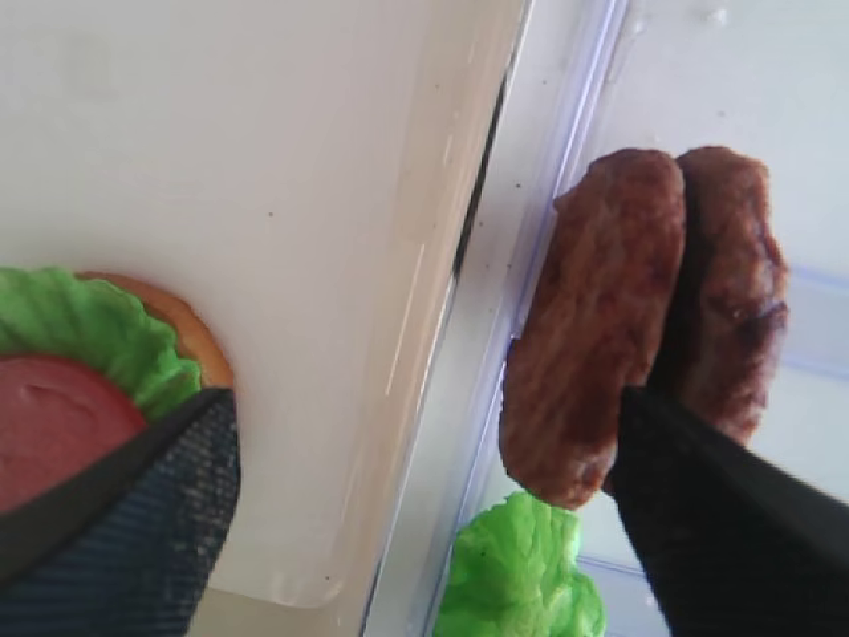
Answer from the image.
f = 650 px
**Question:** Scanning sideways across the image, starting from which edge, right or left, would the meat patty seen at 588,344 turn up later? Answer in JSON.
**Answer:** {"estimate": "left"}

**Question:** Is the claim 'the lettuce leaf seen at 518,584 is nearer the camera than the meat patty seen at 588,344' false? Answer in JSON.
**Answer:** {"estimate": "yes"}

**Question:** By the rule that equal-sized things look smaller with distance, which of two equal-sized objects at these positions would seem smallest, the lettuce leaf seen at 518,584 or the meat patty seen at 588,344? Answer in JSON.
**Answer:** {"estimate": "the lettuce leaf"}

